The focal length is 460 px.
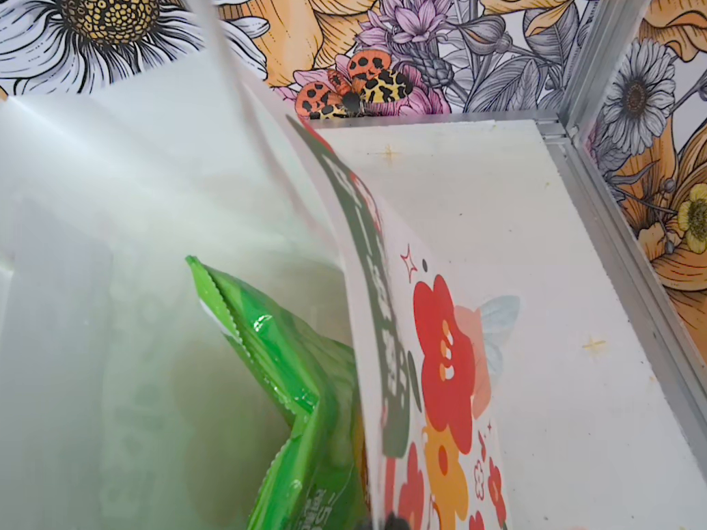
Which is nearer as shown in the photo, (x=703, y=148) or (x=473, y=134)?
(x=703, y=148)

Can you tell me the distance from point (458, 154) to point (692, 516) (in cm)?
41.8

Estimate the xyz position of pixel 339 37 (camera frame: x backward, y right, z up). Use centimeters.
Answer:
(-55.8, -1.4, 25.2)

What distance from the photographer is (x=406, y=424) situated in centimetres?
10.7

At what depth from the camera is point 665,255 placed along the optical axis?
1.652 feet

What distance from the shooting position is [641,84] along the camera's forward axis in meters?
0.53

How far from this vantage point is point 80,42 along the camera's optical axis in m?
0.54

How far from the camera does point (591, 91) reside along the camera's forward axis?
0.59m

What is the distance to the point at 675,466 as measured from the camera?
353mm

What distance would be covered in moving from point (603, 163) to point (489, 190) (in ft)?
0.66

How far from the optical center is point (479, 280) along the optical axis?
468 millimetres

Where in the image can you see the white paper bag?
(447, 381)

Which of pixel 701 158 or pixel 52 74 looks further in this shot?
pixel 52 74

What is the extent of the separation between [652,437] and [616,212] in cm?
28.8

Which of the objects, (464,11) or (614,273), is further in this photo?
(464,11)

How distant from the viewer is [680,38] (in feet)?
1.53

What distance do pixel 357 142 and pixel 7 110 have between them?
0.47 metres

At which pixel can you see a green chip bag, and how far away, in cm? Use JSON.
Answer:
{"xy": [292, 417], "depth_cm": 12.2}

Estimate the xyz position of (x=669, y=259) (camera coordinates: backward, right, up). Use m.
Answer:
(-0.498, 0.359, 0.005)
